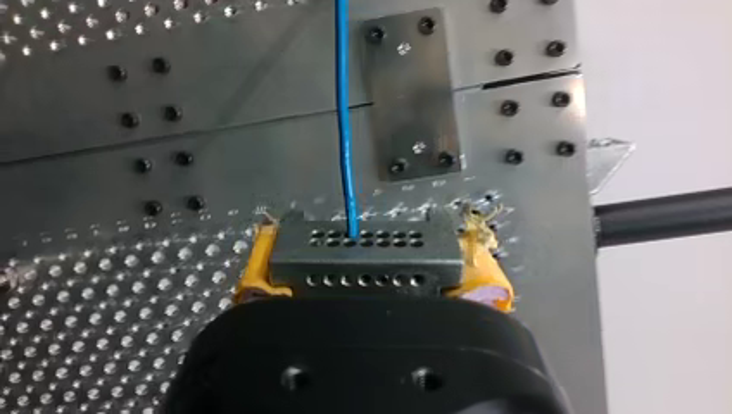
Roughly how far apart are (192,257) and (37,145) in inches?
5.13

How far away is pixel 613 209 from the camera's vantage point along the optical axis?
0.362 meters

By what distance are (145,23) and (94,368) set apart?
254mm

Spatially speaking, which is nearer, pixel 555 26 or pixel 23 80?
pixel 555 26

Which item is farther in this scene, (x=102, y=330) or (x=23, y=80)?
(x=102, y=330)

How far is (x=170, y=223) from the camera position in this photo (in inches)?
14.17

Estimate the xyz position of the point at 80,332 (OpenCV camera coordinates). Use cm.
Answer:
(-21.1, 8.8, 38.6)

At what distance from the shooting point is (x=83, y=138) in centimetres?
35.2

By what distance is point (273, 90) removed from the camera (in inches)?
13.08

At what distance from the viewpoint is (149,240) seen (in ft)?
1.195

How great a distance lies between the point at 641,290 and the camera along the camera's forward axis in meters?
0.372

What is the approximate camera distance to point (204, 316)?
373mm

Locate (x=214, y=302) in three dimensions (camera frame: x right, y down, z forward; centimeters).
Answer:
(-10.7, 6.4, 37.0)

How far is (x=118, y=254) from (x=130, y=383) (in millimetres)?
102

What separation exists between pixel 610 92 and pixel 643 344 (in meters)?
0.185

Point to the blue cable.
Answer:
[346, 130]

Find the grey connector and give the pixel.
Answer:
(363,256)

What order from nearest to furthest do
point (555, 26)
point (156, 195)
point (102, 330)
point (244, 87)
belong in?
point (555, 26) < point (244, 87) < point (156, 195) < point (102, 330)

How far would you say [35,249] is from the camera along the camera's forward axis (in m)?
0.375
